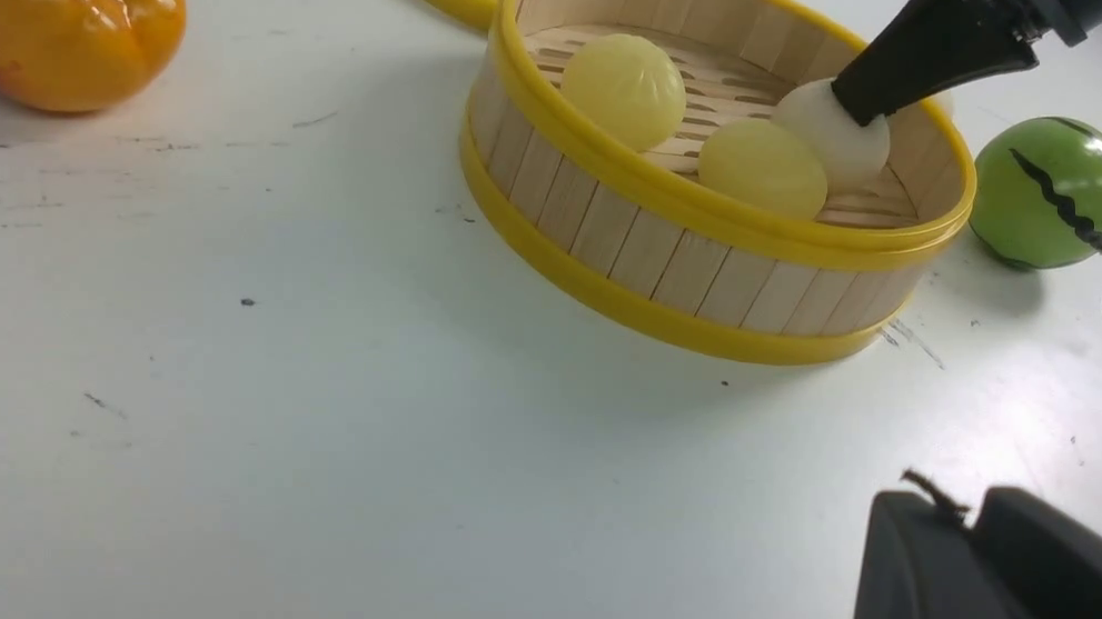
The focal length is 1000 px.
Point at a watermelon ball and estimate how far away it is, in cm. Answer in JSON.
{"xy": [1055, 181], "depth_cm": 47.8}
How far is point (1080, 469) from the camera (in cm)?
41.8
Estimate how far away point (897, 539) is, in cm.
10.4
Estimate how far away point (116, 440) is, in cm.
27.9
